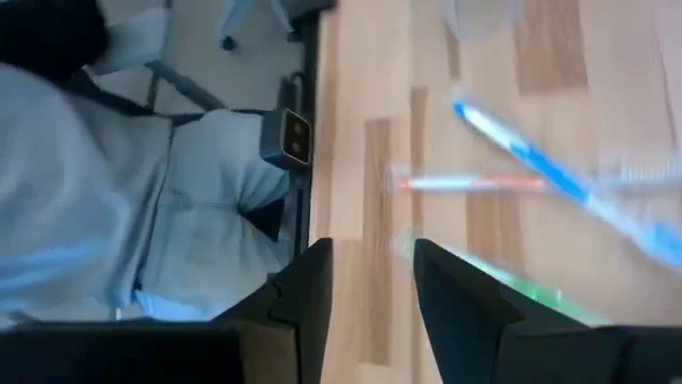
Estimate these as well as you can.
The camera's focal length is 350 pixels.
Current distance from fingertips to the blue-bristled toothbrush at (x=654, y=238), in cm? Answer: 20.9 cm from the fingertips.
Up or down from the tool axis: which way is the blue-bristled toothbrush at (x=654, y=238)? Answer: The gripper should go down.
